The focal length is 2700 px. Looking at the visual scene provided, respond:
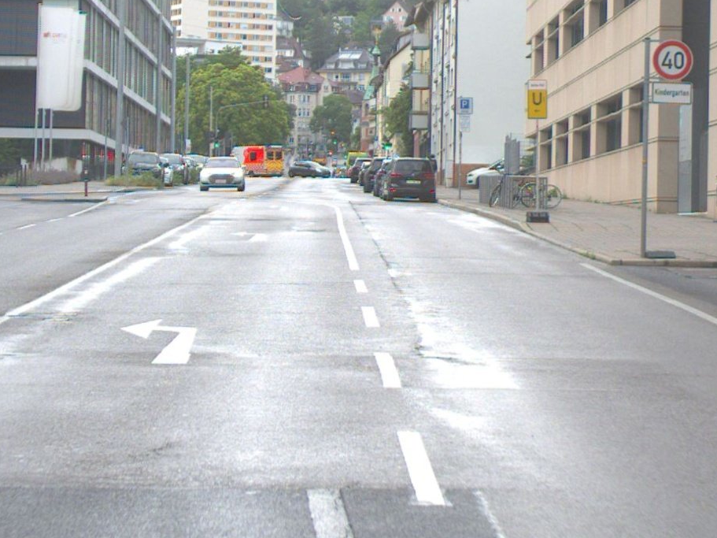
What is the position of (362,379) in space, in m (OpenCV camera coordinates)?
(0.02, 0.73, 18.02)

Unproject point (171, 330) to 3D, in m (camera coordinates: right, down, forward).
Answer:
(-1.56, 0.51, 22.64)

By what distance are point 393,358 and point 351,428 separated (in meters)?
5.13

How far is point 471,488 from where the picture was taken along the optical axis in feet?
40.5

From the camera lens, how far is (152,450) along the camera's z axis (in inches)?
527

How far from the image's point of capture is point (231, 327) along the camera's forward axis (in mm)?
22964

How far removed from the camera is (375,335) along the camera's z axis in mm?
22078

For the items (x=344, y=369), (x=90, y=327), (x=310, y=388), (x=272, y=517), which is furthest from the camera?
(x=90, y=327)

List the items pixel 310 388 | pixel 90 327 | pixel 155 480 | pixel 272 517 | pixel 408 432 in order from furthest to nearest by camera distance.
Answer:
pixel 90 327, pixel 310 388, pixel 408 432, pixel 155 480, pixel 272 517

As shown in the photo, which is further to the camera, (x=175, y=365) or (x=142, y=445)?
(x=175, y=365)

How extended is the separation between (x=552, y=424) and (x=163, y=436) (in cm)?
237

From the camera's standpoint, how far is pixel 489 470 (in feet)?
42.5

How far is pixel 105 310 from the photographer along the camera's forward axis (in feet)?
82.9

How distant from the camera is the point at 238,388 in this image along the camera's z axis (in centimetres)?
1716

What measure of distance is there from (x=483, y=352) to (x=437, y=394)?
137 inches

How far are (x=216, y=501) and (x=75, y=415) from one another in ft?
10.8

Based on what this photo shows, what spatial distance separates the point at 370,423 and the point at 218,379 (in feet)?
9.90

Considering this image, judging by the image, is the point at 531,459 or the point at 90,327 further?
the point at 90,327

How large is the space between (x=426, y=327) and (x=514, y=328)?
80 cm

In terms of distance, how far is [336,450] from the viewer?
1363 cm

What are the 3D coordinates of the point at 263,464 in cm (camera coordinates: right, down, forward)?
(-45, 92, 1291)

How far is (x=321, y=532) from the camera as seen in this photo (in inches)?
427

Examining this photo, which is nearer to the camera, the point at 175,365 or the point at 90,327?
the point at 175,365
